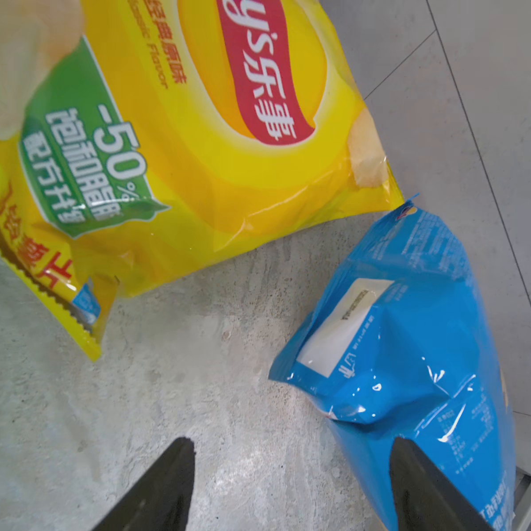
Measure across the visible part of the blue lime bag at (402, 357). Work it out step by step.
Actual span ≈ 14.9 cm
Edges: (335, 272), (513, 499)
Apparent span = √((513 − 335)² + (499 − 272)²) = 288 px
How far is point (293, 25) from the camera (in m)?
0.145
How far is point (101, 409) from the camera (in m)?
0.150
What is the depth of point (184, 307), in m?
0.172
